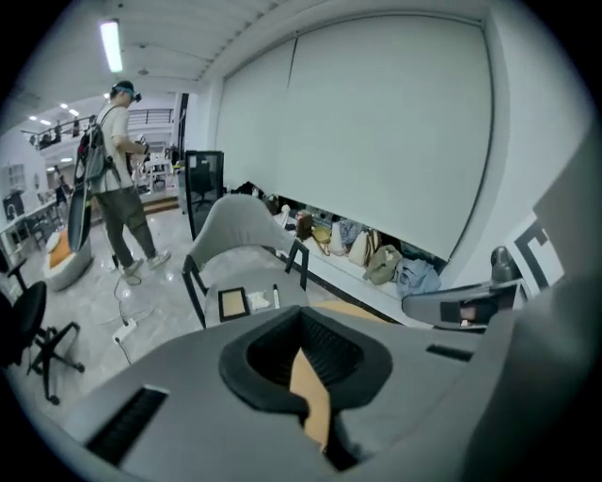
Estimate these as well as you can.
- How much distance separates the camera from the framed tablet seen at (231,304) in cm?
- 50 centimeters
- Quick one: the surface at (340,202) or the surface at (295,201), which is farther out from the camera?
- The surface at (295,201)
- What distance separates the surface at (181,152) from the framed tablet seen at (231,304) in cm?
- 490 centimeters
